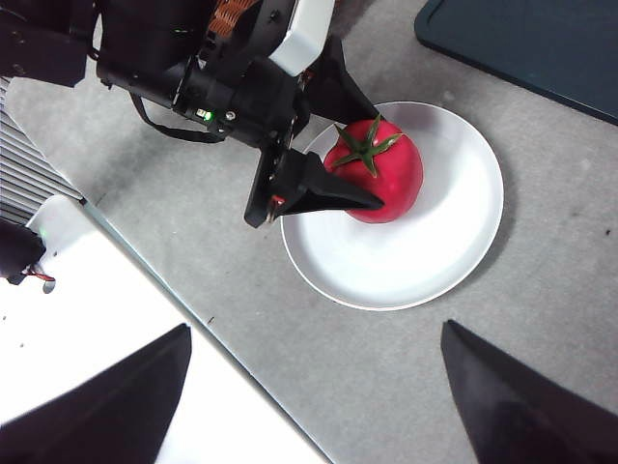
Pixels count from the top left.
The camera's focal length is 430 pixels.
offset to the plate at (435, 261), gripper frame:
Right: 9.3 centimetres, down: 7.5 centimetres and forward: 20.8 centimetres.
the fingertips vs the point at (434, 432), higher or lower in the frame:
Higher.
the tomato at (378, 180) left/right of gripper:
Right.
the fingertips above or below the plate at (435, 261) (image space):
Below.
